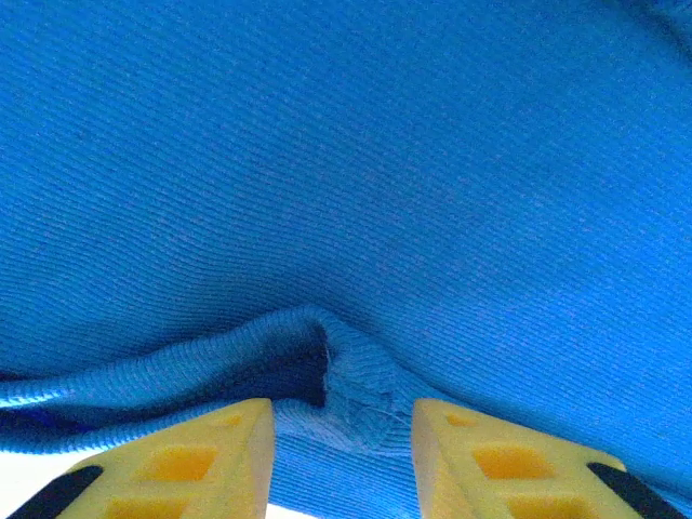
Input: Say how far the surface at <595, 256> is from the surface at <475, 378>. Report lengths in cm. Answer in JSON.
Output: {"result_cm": 4.6}
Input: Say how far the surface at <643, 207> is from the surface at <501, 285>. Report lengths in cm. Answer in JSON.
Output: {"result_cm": 3.9}
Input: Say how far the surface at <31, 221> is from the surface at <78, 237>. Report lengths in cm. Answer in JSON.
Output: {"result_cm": 1.0}
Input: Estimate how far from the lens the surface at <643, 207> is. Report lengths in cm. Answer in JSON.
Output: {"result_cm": 10.3}
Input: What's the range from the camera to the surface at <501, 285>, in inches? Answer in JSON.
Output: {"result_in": 4.4}
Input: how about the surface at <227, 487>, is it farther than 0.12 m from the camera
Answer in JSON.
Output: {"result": false}
